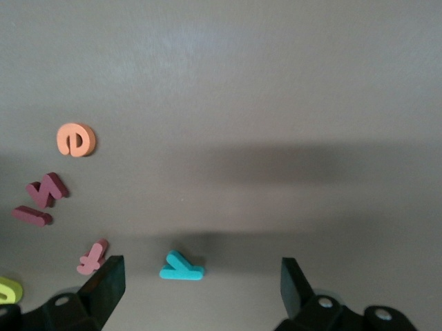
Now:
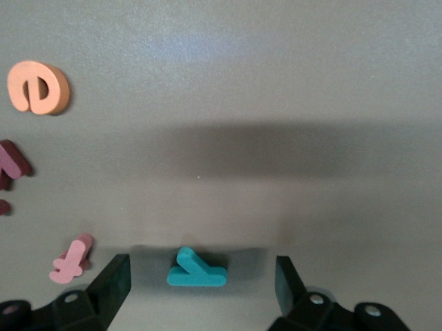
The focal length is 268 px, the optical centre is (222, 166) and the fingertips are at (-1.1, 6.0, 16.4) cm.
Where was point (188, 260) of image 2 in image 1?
[175, 260]
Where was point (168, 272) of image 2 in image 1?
[161, 267]
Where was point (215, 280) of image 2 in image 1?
[194, 275]
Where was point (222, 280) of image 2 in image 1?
[199, 275]
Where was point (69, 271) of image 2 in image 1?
[90, 265]
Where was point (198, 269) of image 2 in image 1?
[182, 266]
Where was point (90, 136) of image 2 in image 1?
[109, 168]
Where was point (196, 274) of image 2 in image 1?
[180, 270]
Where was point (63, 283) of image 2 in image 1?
[86, 274]
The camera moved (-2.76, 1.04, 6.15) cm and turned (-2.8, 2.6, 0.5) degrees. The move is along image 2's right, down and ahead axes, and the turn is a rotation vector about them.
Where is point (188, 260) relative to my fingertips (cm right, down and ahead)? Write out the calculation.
In image 1: (175, 260)
Lens distortion: small
Corrected for the turn = (175, 260) rotated by (2.8, -2.6, -0.5) degrees = (164, 247)
Disparity in x = 164 − 188 = -24 px
Pixels from centre = 164 − 222 = -58 px
Depth = (focal length × move right − pixels from centre × move ahead) / disparity = (268 × (-2.76) − (-58) × 6.15) / (-24) = (-739.68 − (-356.7)) / (-24) = -382.98 / (-24) = 16.0 cm
Right of the camera = (x − centre x) × depth / focal length = (188 − 222) × 16.0 / 268 = -2.0 cm
Down from the camera = (y − centre y) × depth / focal length = (260 − 166) × 16.0 / 268 = 5.6 cm
Offset = (right, down, depth) − fingertips = (-2.0, 5.6, 16.0) − (-1.1, 6.0, 16.4) = (-0.9, -0.4, -0.4) cm
Is that point where the fingertips would close? yes
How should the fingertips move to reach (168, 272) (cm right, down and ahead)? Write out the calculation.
In image 1: (161, 267)
Lens distortion: small
Corrected for the turn = (161, 267) rotated by (2.8, -2.6, -0.5) degrees = (150, 254)
Disparity in x = 150 − 168 = -18 px
Pixels from centre = 150 − 222 = -72 px
Depth = (focal length × move right − pixels from centre × move ahead) / disparity = (268 × (-2.76) − (-72) × 6.15) / (-18) = (-739.68 − (-442.8)) / (-18) = -296.88 / (-18) = 16.5 cm
Right of the camera = (x − centre x) × depth / focal length = (168 − 222) × 16.5 / 268 = -3.3 cm
Down from the camera = (y − centre y) × depth / focal length = (272 − 166) × 16.5 / 268 = 6.5 cm
Offset = (right, down, depth) − fingertips = (-3.3, 6.5, 16.5) − (-1.1, 6.0, 16.4) = (-2.2, 0.5, 0.1) cm
Is that point where the fingertips would close? maybe
